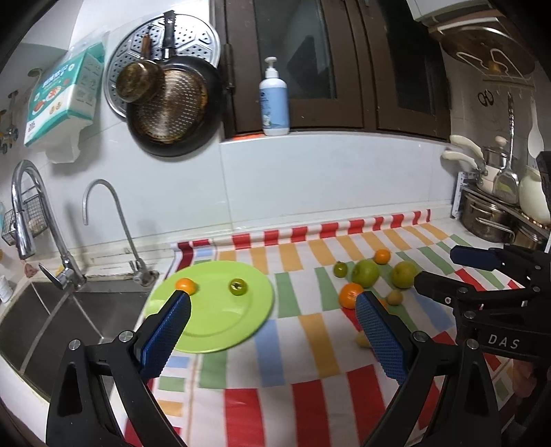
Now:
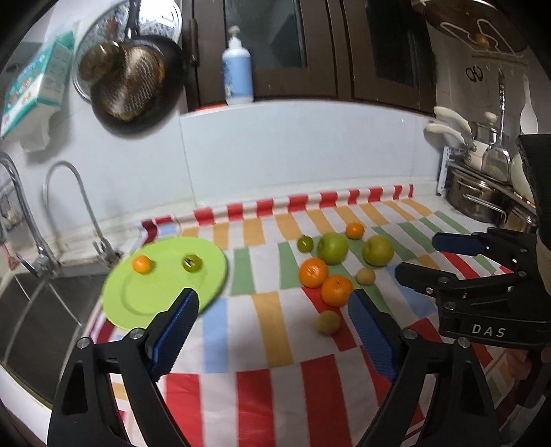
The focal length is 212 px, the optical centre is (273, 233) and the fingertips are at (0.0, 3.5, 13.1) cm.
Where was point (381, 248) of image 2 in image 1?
[407, 273]
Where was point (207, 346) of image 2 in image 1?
[261, 363]
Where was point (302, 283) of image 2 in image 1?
[342, 305]
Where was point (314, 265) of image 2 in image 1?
[353, 289]
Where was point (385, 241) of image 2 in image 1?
[410, 266]
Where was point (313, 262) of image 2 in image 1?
[352, 287]
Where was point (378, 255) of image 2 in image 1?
[404, 279]
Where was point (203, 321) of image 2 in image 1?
[255, 341]
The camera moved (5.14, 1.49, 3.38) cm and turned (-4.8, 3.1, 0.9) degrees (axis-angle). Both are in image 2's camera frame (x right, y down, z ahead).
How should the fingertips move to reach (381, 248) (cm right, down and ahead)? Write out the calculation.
In image 1: (407, 273)
Lens distortion: too large to triangulate
Depth ≈ 28.3 cm
Right of the camera ≈ 16.0 cm
Down from the camera ≈ 2.2 cm
Offset = (right, down, depth) − fingertips = (16.0, 2.2, 28.3) − (0.0, 3.5, 13.1) = (16.0, -1.3, 15.2) cm
Is that point where the fingertips would close? no
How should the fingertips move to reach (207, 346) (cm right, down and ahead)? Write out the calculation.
In image 1: (261, 363)
Lens distortion: too large to triangulate
Depth ≈ 21.1 cm
Right of the camera ≈ -7.6 cm
Down from the camera ≈ 13.0 cm
Offset = (right, down, depth) − fingertips = (-7.6, 13.0, 21.1) − (0.0, 3.5, 13.1) = (-7.6, 9.5, 8.0) cm
Is that point where the fingertips would close? no
